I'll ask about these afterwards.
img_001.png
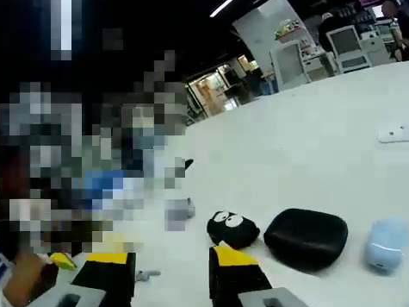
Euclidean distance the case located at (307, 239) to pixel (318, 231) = 0.5 in.
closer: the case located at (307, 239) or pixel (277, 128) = The case located at (307, 239).
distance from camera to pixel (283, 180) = 10.9 in.
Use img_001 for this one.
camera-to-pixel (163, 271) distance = 8.4 in.
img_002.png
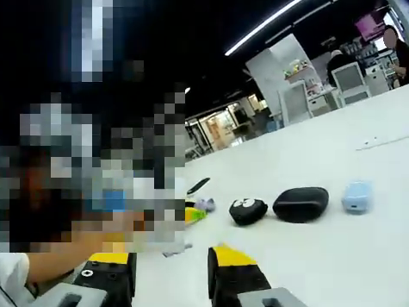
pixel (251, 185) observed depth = 17.5 in.
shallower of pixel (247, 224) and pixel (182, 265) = Pixel (182, 265).
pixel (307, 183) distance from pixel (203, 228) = 8.8 in.
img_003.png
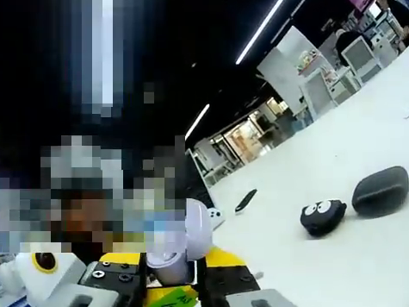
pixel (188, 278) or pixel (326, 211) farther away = Pixel (326, 211).
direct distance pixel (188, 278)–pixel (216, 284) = 1.0 in.
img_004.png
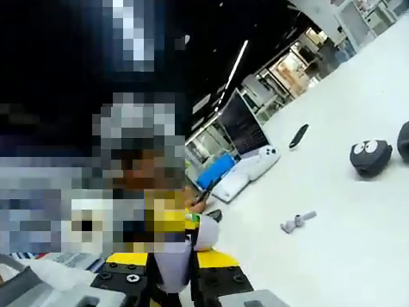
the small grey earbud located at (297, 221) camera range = 8.9 in.
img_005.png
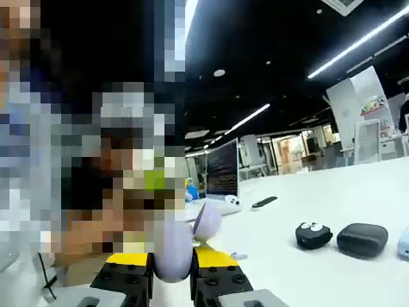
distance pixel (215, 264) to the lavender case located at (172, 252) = 0.9 in.
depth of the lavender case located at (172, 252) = 3.2 in.
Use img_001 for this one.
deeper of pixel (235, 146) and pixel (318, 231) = Pixel (235, 146).
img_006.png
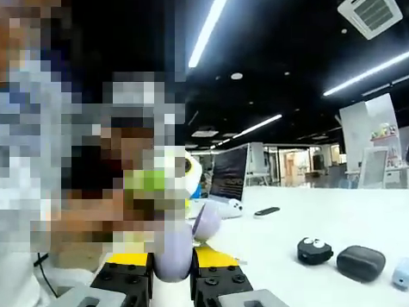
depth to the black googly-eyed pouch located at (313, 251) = 8.7 in.
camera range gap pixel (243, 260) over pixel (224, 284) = 8.4 in.
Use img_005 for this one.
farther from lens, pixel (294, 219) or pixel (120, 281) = Pixel (294, 219).
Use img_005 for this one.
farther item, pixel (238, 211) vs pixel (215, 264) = Pixel (238, 211).
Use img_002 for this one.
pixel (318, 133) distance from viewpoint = 22.4 in.
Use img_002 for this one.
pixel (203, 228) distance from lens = 13.3 in.
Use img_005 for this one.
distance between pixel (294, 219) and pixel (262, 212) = 5.7 in.
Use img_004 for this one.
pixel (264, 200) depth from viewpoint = 15.3 in.
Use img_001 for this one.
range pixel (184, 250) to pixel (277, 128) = 15.5 in.
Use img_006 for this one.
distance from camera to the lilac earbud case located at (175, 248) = 3.3 in.
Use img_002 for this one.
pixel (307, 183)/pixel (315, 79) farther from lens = Pixel (315, 79).
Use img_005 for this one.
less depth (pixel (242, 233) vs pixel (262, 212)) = Pixel (242, 233).
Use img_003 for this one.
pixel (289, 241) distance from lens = 9.2 in.
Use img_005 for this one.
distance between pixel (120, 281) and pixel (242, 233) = 15.1 in.
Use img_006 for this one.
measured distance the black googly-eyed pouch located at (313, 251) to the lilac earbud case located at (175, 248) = 10.1 in.
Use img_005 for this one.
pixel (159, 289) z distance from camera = 8.0 in.
